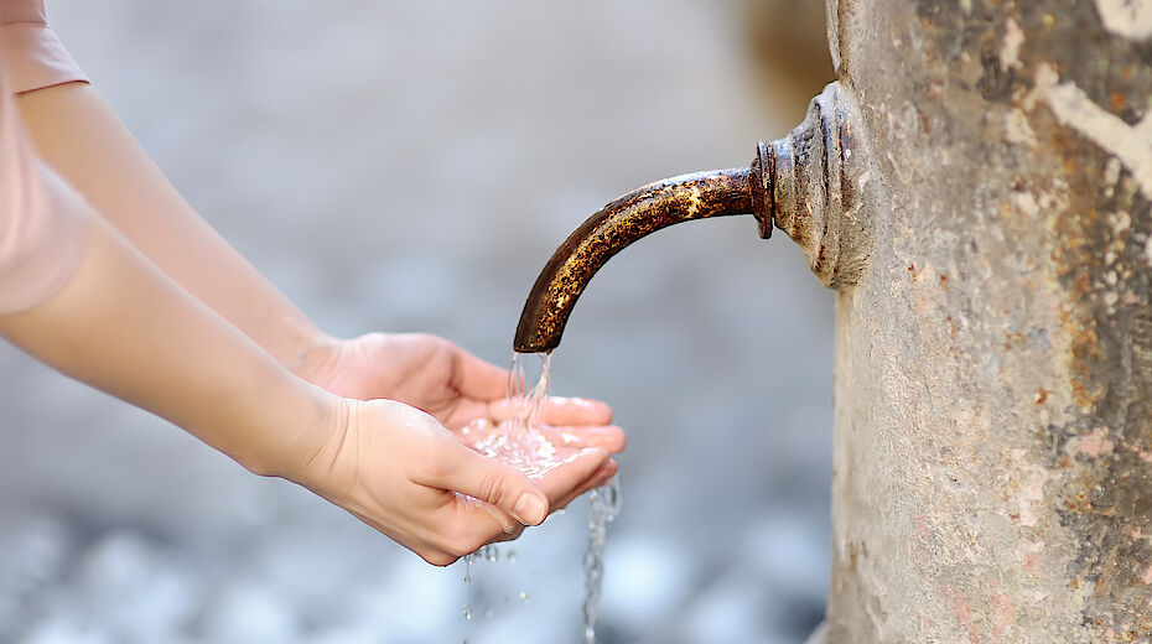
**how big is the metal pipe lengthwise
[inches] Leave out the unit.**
5.8

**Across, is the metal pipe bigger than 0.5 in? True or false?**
true

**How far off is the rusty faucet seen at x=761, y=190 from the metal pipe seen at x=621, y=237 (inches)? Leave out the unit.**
3.1

